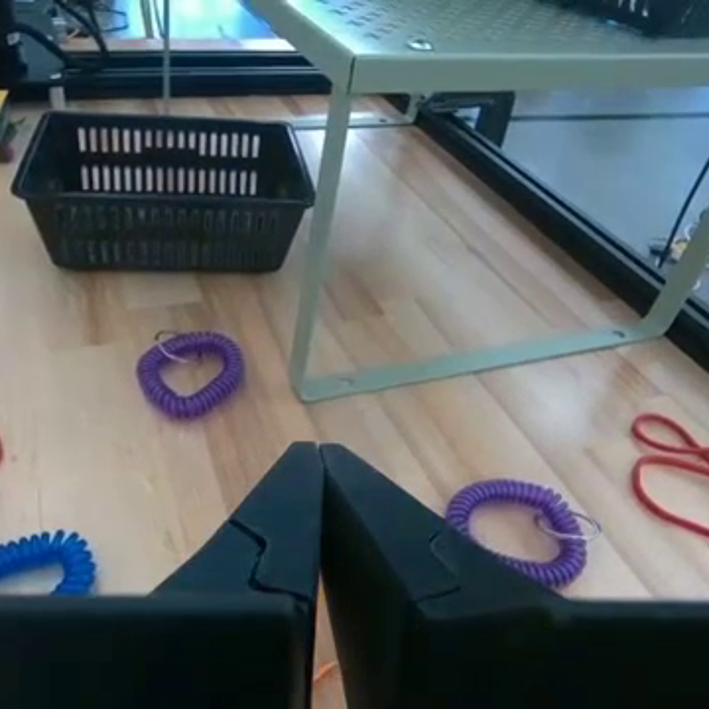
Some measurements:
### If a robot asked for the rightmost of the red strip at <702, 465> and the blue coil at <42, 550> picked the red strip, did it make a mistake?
no

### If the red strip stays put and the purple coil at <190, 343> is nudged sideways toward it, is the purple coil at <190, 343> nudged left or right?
right

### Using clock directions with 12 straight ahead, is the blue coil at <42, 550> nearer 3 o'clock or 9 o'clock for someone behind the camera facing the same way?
9 o'clock

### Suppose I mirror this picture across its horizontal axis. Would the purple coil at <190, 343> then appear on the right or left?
left

